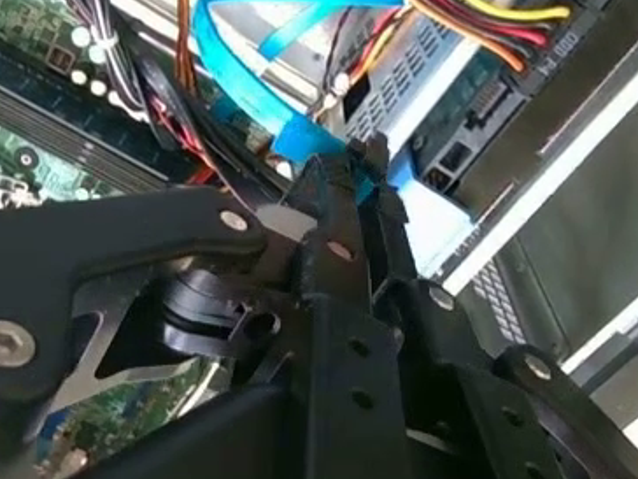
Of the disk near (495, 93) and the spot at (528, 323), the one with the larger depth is the spot at (528, 323).
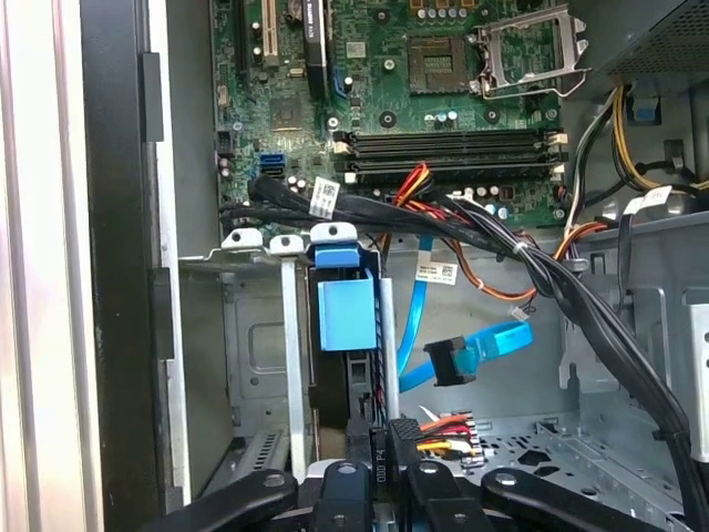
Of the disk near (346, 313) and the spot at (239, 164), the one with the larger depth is the spot at (239, 164).
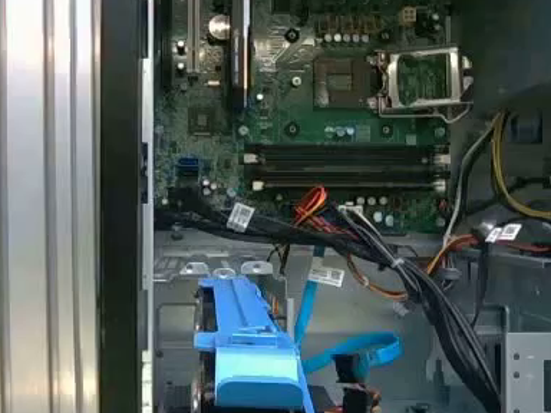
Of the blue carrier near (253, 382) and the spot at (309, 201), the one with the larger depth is the spot at (309, 201).
